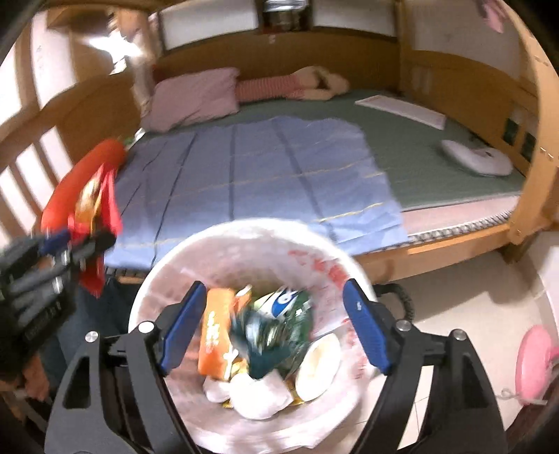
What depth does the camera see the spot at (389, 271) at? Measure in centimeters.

39

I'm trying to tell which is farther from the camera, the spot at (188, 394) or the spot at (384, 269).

spot at (384, 269)

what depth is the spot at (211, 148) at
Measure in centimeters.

67

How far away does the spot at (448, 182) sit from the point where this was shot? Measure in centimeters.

44

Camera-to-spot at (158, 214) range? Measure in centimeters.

44

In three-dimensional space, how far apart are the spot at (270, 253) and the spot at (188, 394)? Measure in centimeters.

23

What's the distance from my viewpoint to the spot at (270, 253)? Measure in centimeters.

30

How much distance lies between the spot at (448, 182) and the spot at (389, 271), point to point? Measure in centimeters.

33

